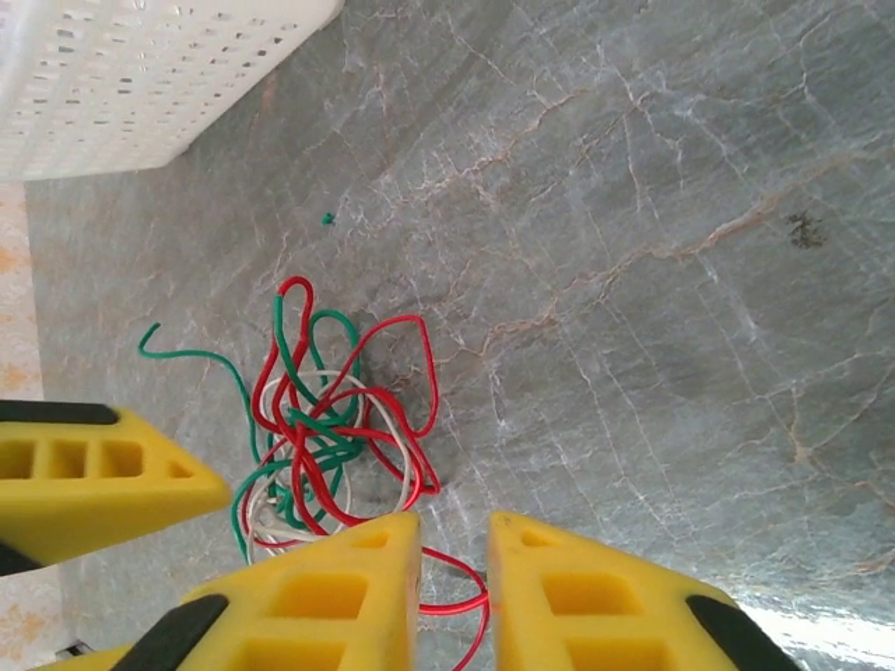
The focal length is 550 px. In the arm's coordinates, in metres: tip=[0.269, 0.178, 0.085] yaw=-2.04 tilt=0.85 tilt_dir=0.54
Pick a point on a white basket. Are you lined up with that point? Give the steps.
White basket: pixel (113, 83)
Spot straight below the gripper: (642, 456)
Offset right in the picture ≈ -0.174 m
Offset up in the picture ≈ 0.126 m
Picture right, in the arm's axes = (cos(yaw), sin(yaw)) = (cos(-2.04), sin(-2.04)) = (-0.452, -0.892)
Picture up, in the arm's axes = (-sin(yaw), cos(yaw)) = (0.892, -0.452)
Move = offset right * picture right + offset up * picture up = -0.174 * (-0.452, -0.892) + 0.126 * (0.892, -0.452) = (0.191, 0.098) m
Goal = tip + move = (0.269, 0.178) + (0.191, 0.098) = (0.460, 0.276) m
Length of the move = sqrt(0.191^2 + 0.098^2) = 0.215 m
Lined up (within 0.02 m)? 0.215 >= 0.02, so no
